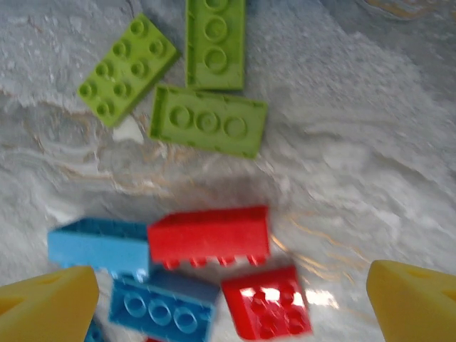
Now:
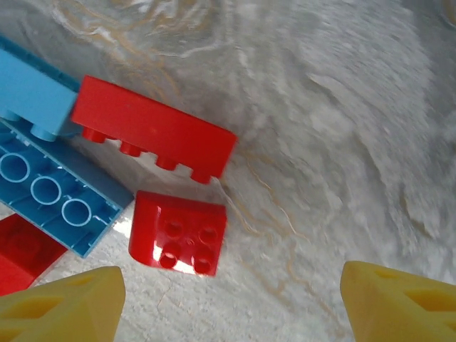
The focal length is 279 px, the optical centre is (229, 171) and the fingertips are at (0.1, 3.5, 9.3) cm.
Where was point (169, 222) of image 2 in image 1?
[253, 300]
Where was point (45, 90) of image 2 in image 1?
[130, 250]
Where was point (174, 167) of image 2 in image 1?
[233, 260]
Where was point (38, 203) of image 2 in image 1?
[159, 323]
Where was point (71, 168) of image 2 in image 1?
[170, 289]
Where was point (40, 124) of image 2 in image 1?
[137, 272]
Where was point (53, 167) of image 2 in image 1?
[158, 295]
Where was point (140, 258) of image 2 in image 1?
[247, 337]
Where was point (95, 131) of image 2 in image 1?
[170, 260]
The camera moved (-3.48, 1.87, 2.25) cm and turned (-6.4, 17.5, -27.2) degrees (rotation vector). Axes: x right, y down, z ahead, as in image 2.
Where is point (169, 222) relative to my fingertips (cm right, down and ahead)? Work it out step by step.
Same point in image 1: (253, 300)
Lens distortion: small
Without the rotation = (253, 300) rotated by (6.4, -17.5, 27.2) degrees = (115, 247)
Disparity in x = 115 - 169 = -54 px
Pixels from centre = 115 - 229 = -114 px
Depth = (focal length · move right - pixels from centre · move ahead) / disparity = (279 · (-3.48) - (-114) · 2.25) / (-54) = (-970.92 - (-256.5)) / (-54) = -714.42 / (-54) = 13.2 cm
Right of the camera = (x - centre x) · depth / focal length = (169 - 229) · 13.2 / 279 = -2.8 cm
Down from the camera = (y - centre y) · depth / focal length = (222 - 171) · 13.2 / 279 = 2.4 cm
Offset = (right, down, depth) - fingertips = (-2.8, 2.4, 13.2) - (0.1, 3.5, 9.3) = (-2.9, -1.1, 3.9) cm
Between the fingers? no
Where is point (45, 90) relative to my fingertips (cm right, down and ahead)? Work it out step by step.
Same point in image 1: (130, 250)
Lens distortion: small
Without the rotation = (130, 250) rotated by (6.4, -17.5, 27.2) degrees = (0, 145)
Disparity in y = 145 - 90 = 55 px
Pixels from centre = 145 - 171 = -26 px
Depth = (focal length · move down - pixels from centre · move ahead) / disparity = (279 · 1.87 - (-26) · 2.25) / 55 = (521.73 - (-58.5)) / 55 = 580.23 / 55 = 10.5 cm
Right of the camera = (x - centre x) · depth / focal length = (45 - 229) · 10.5 / 279 = -6.9 cm
Down from the camera = (y - centre y) · depth / focal length = (90 - 171) · 10.5 / 279 = -3.0 cm
Offset = (right, down, depth) - fingertips = (-6.9, -3.0, 10.5) - (0.1, 3.5, 9.3) = (-7.0, -6.5, 1.2) cm
Between the fingers? no
